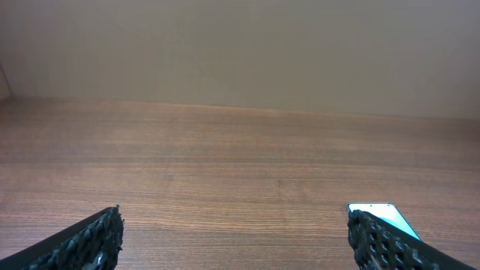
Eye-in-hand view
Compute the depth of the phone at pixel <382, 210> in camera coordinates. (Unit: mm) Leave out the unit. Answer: 335
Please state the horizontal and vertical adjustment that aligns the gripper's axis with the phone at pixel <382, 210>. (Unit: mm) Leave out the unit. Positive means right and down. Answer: (198, 168)
